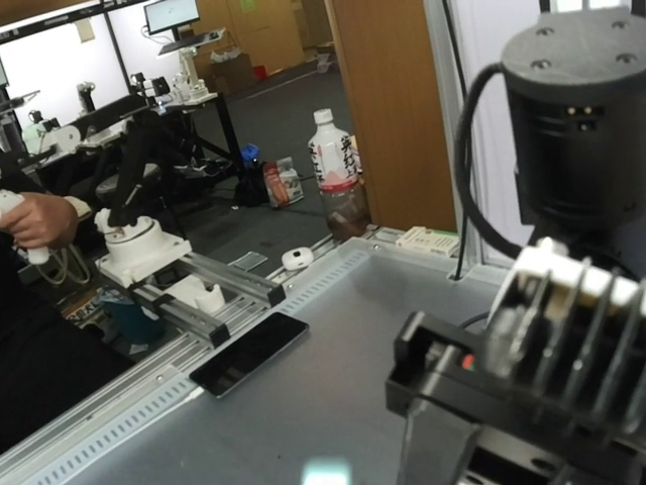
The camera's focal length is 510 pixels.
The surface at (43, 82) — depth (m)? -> 2.99 m
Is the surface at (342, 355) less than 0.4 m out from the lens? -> No
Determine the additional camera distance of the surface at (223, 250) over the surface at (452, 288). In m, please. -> 2.27 m
